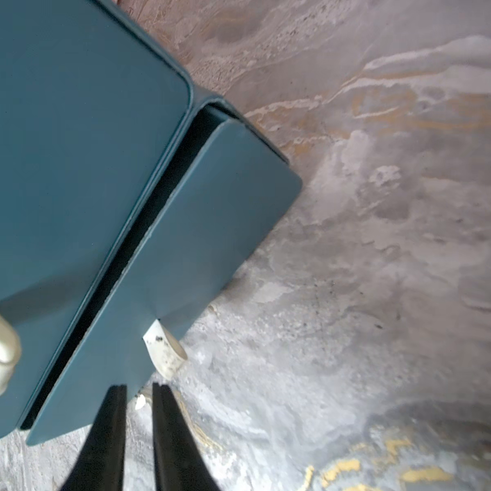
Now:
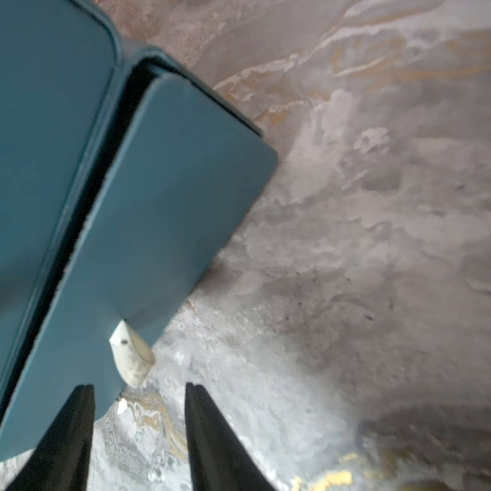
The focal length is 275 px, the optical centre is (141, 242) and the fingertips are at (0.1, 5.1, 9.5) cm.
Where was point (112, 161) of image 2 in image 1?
[177, 184]
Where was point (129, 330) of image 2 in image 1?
[163, 328]
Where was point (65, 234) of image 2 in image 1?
[124, 241]
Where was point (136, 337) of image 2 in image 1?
[169, 335]
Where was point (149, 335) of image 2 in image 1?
[177, 335]
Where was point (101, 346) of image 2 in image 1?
[135, 342]
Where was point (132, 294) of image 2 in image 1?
[168, 296]
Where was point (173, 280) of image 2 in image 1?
[203, 286]
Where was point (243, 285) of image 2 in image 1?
[264, 293]
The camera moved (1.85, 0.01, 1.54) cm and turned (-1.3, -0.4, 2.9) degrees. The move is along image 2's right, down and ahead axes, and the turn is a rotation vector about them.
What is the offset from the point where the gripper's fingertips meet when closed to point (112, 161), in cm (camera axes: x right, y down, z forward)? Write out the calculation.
In image 1: (177, 184)
Lens distortion: small
With the camera's turn undone = (177, 184) rotated by (1.3, 0.4, -2.9) degrees = (176, 176)
Parallax in x = 176 - 112 = 64 px
Pixels from centre = 176 - 141 = 35 px
Depth = (focal length * move right - pixels from centre * move ahead) / parallax = (275 * 1.85 - 35 * 1.54) / 64 = (508.75 - 53.9) / 64 = 454.85 / 64 = 7.1 cm
Right of the camera ~ -0.7 cm
Down from the camera ~ -1.9 cm
Offset = (right, down, depth) - fingertips = (-0.7, -1.9, 7.1) - (0.1, 5.1, 9.5) = (-0.8, -7.0, -2.4) cm
Is that point where the fingertips would close? no
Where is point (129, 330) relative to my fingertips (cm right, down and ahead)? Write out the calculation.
In image 1: (163, 328)
Lens distortion: small
With the camera's turn undone = (163, 328) rotated by (1.3, 0.4, -2.9) degrees = (169, 320)
Parallax in x = 169 - 129 = 40 px
Pixels from centre = 169 - 141 = 28 px
Depth = (focal length * move right - pixels from centre * move ahead) / parallax = (275 * 1.85 - 28 * 1.54) / 40 = (508.75 - 43.12) / 40 = 465.63 / 40 = 11.6 cm
Right of the camera ~ -0.5 cm
Down from the camera ~ 3.5 cm
Offset = (right, down, depth) - fingertips = (-0.5, 3.5, 11.6) - (0.1, 5.1, 9.5) = (-0.6, -1.6, 2.1) cm
Is that point where the fingertips would close? no
